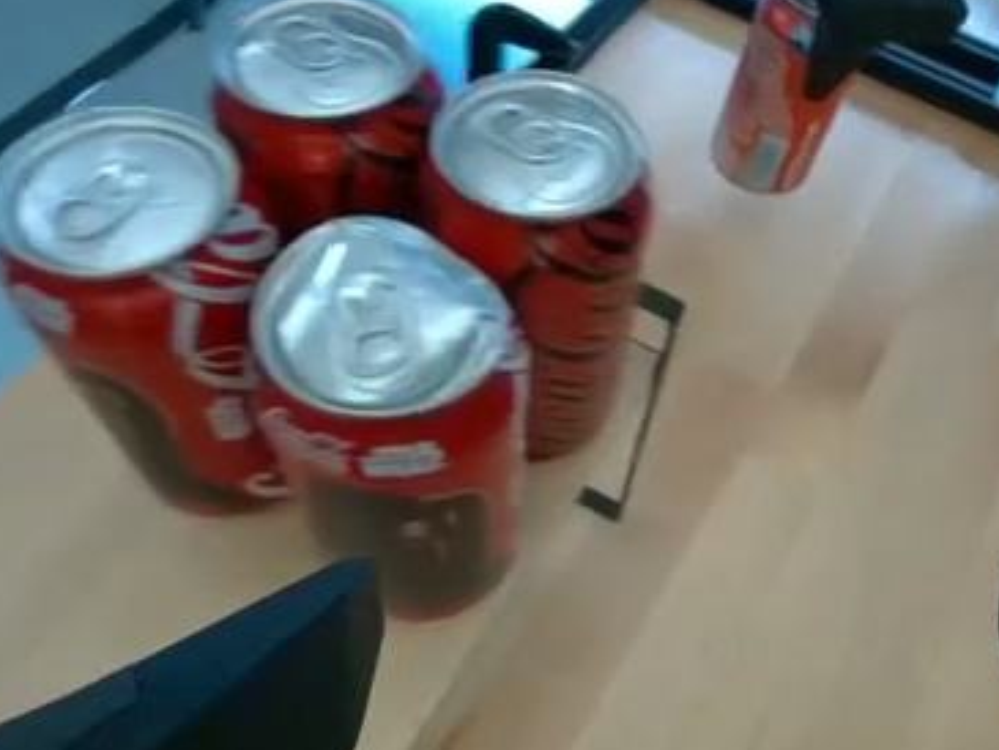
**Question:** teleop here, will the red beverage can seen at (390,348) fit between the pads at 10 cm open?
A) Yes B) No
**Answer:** A)

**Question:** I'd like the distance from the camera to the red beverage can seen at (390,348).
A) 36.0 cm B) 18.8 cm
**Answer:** B)

